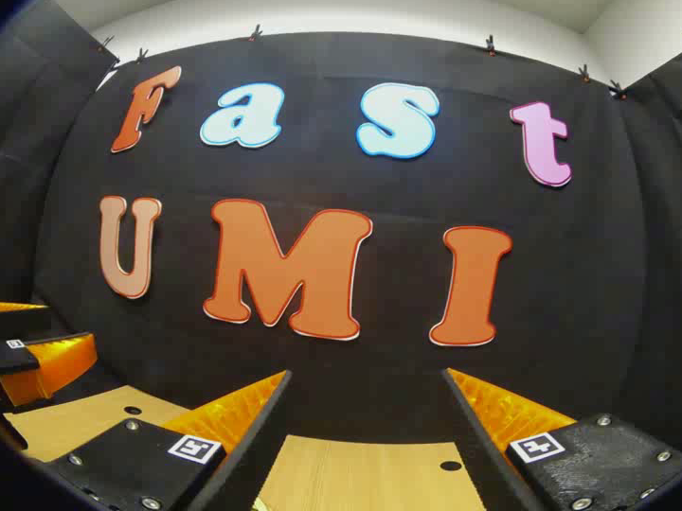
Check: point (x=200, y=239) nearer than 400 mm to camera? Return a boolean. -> False
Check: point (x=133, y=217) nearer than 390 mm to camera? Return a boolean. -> False
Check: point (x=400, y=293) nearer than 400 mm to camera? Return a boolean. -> False
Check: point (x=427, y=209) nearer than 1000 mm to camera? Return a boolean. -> True
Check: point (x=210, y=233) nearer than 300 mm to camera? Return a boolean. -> False
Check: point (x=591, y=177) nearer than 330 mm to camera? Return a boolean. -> False
